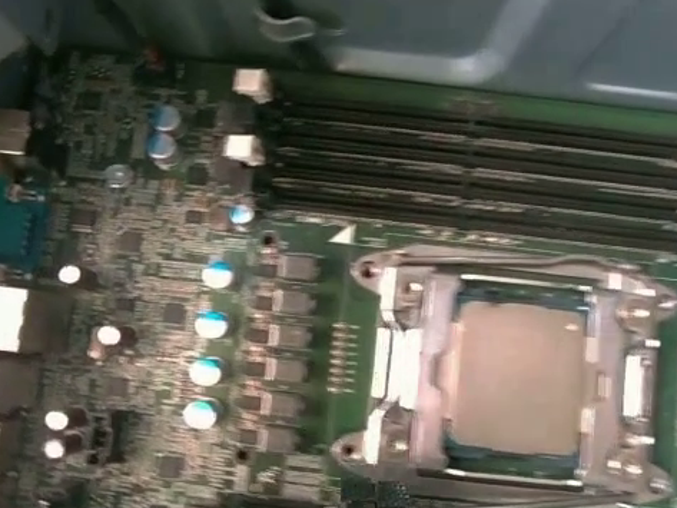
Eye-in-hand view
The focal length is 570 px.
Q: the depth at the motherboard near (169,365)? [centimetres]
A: Around 17.6 cm
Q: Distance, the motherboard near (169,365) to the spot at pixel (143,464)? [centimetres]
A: Around 3.1 cm
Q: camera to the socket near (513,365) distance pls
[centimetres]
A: Around 16.8 cm
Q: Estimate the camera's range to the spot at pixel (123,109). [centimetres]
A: Around 18.9 cm
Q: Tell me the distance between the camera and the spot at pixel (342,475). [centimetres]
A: Around 17.1 cm
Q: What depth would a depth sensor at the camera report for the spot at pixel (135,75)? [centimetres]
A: Around 19.1 cm
